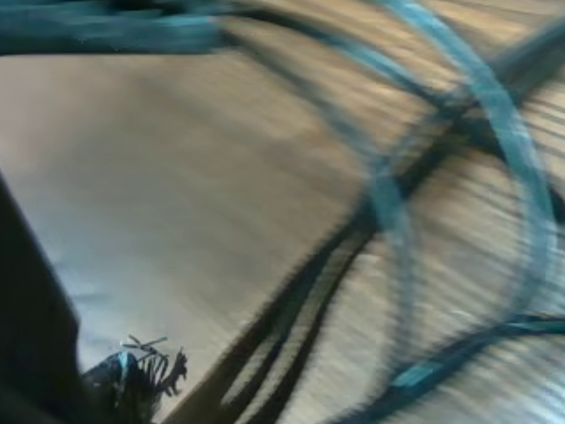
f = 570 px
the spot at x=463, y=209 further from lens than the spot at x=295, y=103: No.
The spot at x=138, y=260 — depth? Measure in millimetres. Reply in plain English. The distance between the lens and the spot at x=138, y=260 is 256 millimeters.
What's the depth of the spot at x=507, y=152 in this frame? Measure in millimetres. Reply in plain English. Relative to the camera, the spot at x=507, y=152 sits at a depth of 172 millimeters.
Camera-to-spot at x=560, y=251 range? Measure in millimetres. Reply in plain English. From the lens, the spot at x=560, y=251 is about 156 millimeters away.
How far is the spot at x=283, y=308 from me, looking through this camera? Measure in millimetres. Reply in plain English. The distance from the camera to the spot at x=283, y=308 is 206 millimeters.
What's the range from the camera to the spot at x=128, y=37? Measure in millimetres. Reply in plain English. In this image, the depth of the spot at x=128, y=37 is roughly 91 millimeters.
